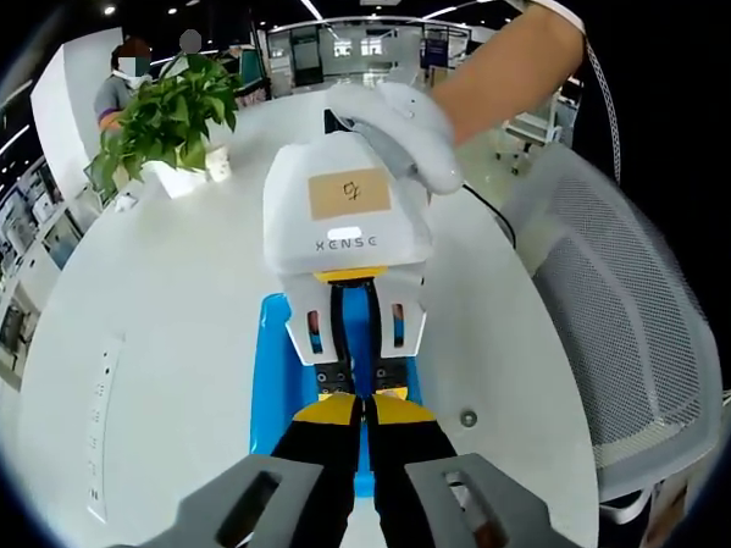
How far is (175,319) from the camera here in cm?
26.3

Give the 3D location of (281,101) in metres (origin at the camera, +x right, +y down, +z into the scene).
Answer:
(-0.473, -0.983, 1.172)

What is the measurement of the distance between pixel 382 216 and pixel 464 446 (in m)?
0.203

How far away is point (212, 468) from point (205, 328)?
0.523ft

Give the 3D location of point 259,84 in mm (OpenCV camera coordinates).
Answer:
(-680, -1233, 1232)

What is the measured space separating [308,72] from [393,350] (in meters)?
5.803

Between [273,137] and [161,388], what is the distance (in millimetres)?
733

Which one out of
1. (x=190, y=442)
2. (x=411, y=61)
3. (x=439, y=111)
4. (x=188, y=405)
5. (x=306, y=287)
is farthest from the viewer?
(x=411, y=61)

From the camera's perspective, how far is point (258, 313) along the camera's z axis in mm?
269

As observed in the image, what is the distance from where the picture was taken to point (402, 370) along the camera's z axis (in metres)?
0.151

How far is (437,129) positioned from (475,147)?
114.42 inches

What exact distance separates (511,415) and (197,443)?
30.0 cm

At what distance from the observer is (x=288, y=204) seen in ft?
0.270

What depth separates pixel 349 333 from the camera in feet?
0.806

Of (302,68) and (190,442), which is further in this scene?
(302,68)

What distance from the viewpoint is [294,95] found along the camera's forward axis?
1274 mm

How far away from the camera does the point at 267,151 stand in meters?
0.594

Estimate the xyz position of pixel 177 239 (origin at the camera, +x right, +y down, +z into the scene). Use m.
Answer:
(-0.338, -0.064, 0.372)

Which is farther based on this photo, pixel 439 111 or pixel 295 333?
pixel 295 333

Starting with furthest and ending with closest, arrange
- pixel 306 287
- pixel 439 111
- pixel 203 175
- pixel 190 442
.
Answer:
pixel 203 175
pixel 190 442
pixel 306 287
pixel 439 111

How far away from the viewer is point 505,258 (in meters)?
0.309

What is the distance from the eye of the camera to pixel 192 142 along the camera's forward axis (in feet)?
1.229
